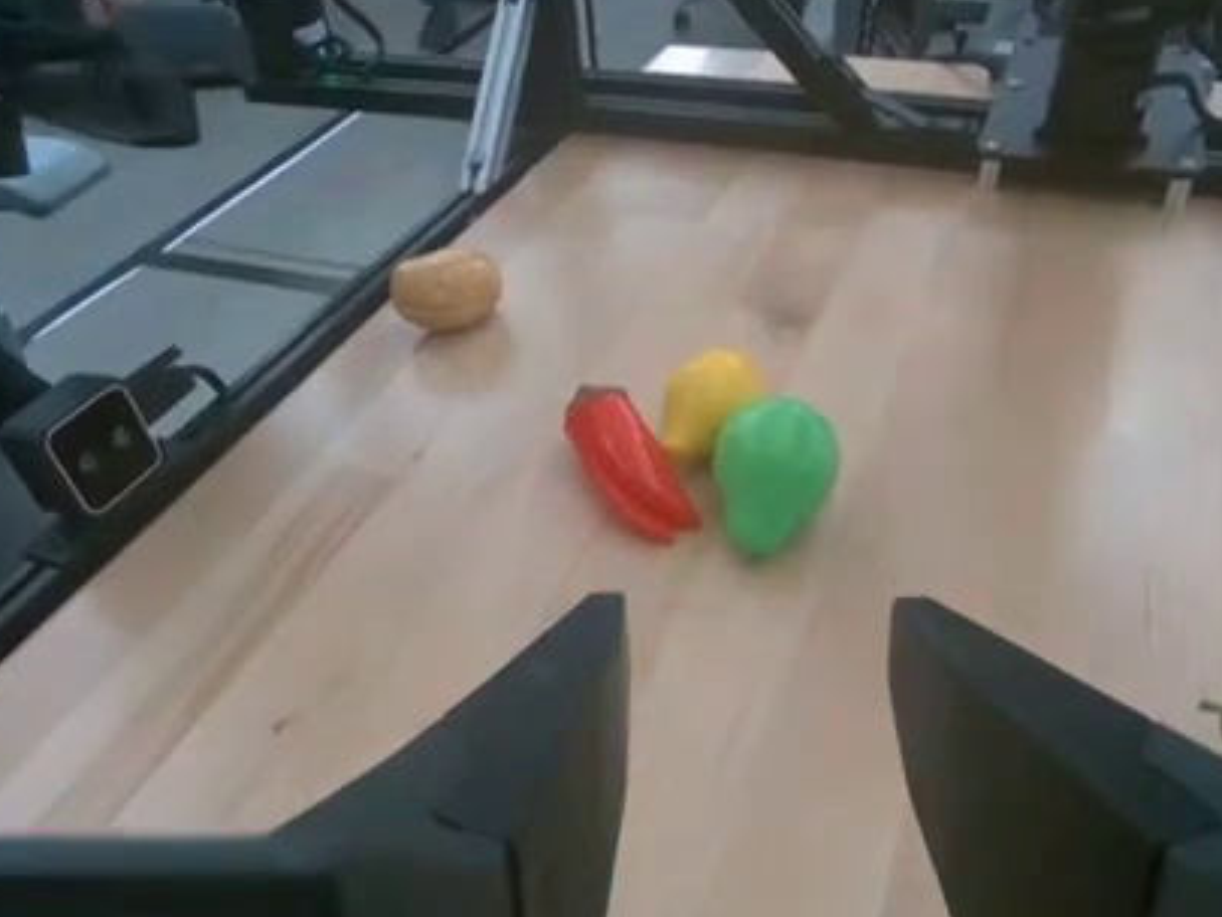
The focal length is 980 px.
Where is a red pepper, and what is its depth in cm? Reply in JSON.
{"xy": [617, 444], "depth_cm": 40.5}
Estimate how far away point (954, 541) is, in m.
0.384
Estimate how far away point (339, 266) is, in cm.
237.8
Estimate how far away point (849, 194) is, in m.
0.613
